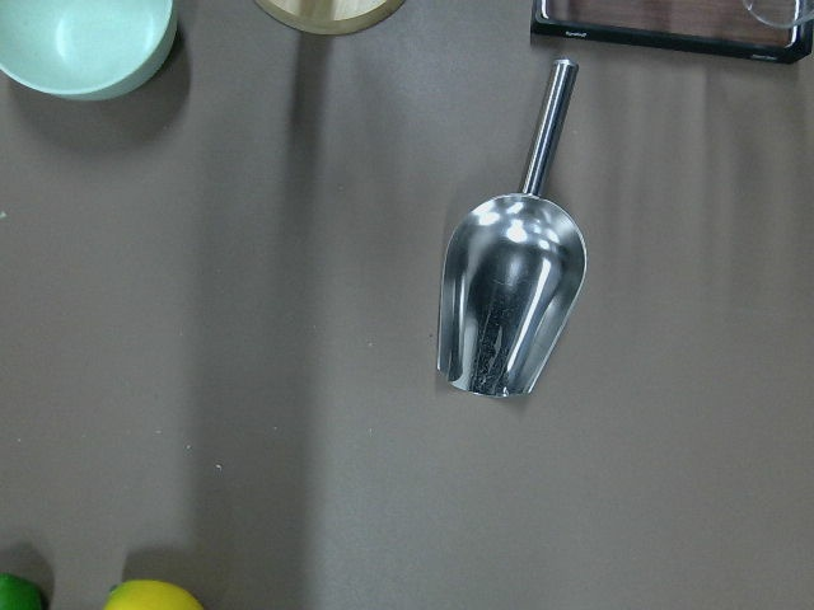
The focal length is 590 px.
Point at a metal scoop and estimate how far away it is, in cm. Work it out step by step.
Pixel: (514, 294)
Endpoints: (476, 208), (585, 255)
Size in the image = sqrt((585 - 476)^2 + (255 - 208)^2) = 119 px
Real size: about 8.4 cm
Depth = focal length * real size / size in the image = 590 * 8.4 / 119 = 41.6 cm
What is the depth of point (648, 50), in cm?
46.0
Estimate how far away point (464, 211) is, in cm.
45.0
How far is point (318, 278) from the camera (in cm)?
44.3
